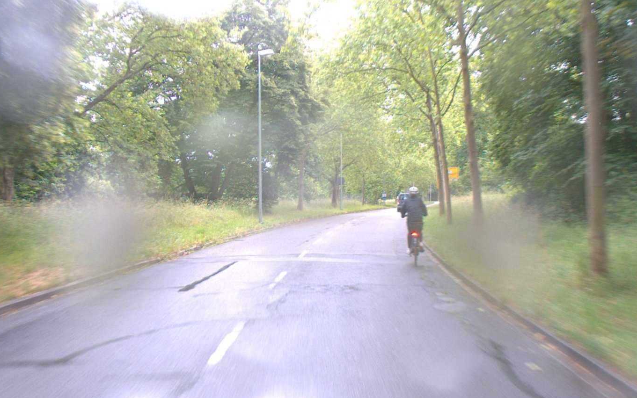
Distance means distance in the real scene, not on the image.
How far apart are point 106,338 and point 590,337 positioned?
5326mm

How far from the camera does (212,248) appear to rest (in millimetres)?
25150

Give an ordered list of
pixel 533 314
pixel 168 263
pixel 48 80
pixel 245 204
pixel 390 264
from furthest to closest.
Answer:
1. pixel 245 204
2. pixel 168 263
3. pixel 390 264
4. pixel 48 80
5. pixel 533 314

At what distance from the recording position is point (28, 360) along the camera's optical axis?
294 inches

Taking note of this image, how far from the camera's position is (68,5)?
43.7 ft

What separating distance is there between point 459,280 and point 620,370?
27.1 feet

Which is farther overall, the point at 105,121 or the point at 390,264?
the point at 105,121

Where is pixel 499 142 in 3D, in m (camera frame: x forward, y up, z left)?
(33.70, 2.40, -8.10)

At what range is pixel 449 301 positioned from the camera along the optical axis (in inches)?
456

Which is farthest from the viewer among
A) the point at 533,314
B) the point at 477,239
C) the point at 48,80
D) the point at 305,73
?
the point at 305,73

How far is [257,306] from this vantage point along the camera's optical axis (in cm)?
1108

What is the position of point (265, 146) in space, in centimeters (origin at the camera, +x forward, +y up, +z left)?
(4913, 325, 344)

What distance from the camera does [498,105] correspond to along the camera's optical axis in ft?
99.3

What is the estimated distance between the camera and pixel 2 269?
1508cm

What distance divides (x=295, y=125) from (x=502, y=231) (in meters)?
29.1

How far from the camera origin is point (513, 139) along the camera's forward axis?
100ft

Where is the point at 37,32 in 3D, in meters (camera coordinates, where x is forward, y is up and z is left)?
(12.28, 2.55, 4.53)

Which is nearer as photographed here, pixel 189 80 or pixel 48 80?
pixel 48 80

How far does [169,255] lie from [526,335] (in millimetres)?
13420

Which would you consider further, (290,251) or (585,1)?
(290,251)

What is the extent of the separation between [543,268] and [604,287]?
3031mm

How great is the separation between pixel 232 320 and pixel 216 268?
7666 mm

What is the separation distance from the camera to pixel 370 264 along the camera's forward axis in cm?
1793
